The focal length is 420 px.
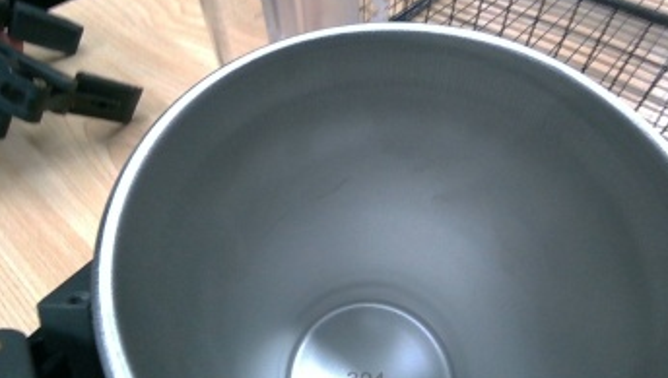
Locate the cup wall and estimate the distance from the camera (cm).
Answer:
(422, 233), 12.5 cm

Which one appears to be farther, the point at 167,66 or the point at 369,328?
the point at 167,66

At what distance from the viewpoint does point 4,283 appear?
206 mm

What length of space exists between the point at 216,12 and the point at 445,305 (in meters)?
0.126

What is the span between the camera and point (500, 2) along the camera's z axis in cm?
34.0

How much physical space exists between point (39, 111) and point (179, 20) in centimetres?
16.6

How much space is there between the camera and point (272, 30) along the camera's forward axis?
0.146 m

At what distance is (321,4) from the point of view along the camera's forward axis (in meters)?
0.138

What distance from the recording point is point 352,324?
0.140 metres

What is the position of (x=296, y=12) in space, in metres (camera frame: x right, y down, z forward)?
(-0.012, -0.057, 0.140)

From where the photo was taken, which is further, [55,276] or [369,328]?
[55,276]

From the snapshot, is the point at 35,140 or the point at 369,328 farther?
the point at 35,140

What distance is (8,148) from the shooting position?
26.1 centimetres

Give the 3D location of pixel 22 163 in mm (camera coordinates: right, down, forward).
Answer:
(-183, -15, 253)

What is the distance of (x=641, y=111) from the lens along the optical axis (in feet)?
0.830

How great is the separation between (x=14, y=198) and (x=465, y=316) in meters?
0.247

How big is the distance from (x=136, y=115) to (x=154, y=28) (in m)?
0.101

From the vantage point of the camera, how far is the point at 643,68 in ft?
0.910
